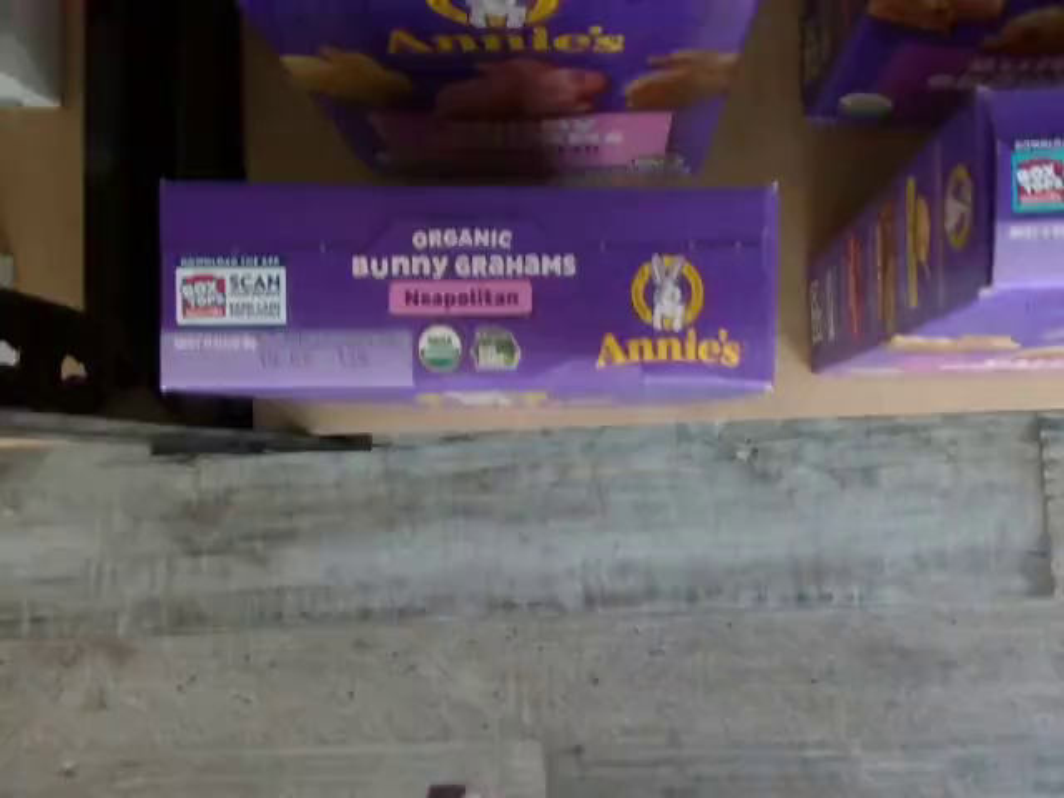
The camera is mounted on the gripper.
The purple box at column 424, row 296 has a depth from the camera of 22.0 cm.
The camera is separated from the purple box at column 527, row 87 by 31.4 cm.
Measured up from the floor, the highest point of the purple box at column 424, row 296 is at 27.8 cm.
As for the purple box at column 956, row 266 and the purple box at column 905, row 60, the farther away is the purple box at column 905, row 60.
